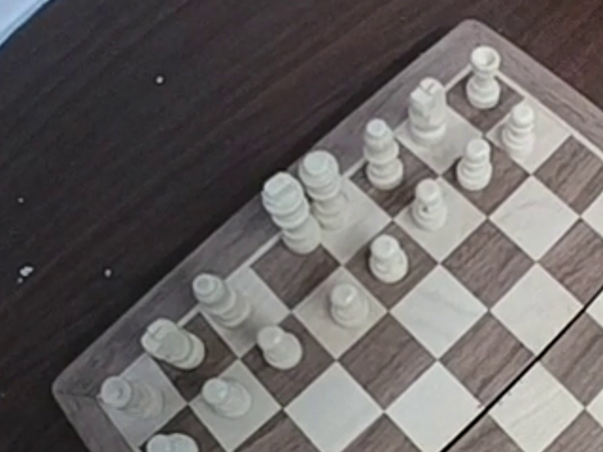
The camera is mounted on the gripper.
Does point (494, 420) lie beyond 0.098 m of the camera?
Yes

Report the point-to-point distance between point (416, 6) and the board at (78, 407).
About 0.288 m

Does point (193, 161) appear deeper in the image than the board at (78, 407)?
Yes

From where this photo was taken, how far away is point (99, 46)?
About 0.399 m

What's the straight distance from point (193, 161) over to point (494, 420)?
About 0.207 m

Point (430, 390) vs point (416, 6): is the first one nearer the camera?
Yes

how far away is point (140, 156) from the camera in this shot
About 0.356 m

